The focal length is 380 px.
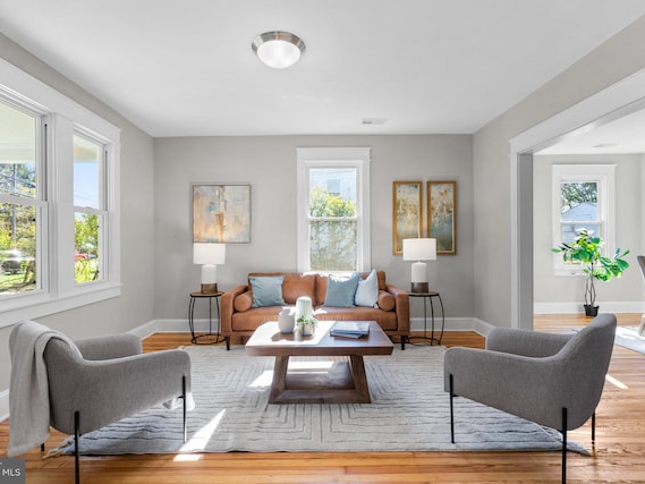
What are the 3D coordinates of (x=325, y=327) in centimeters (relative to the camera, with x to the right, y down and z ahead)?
(3, 73, 323)

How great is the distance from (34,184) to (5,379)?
150cm

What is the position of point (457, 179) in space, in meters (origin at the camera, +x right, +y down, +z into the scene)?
(1.84, -0.85, 5.19)

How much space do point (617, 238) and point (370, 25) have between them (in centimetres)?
603

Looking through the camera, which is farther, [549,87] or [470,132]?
[470,132]

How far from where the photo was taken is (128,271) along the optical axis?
438 cm

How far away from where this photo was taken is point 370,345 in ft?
8.77

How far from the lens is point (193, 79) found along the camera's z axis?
3.36m

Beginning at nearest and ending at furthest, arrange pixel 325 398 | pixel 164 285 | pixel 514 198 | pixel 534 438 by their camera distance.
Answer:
pixel 534 438
pixel 325 398
pixel 514 198
pixel 164 285

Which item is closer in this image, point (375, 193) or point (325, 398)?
point (325, 398)

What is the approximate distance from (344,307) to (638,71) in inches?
128

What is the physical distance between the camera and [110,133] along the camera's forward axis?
3.96 m

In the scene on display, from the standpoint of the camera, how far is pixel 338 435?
2.33 meters

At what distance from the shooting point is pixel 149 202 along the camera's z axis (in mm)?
4948

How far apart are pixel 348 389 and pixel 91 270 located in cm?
285

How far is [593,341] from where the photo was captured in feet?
6.23

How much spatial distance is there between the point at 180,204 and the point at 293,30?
3207mm

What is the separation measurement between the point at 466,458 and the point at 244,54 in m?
3.13

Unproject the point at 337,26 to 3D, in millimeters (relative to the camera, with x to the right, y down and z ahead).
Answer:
(99, -1471, 2568)

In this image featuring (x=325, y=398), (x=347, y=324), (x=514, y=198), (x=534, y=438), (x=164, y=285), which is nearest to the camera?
(x=534, y=438)

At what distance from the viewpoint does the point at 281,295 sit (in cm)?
464

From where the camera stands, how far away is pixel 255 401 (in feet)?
9.23

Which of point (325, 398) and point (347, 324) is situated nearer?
point (325, 398)
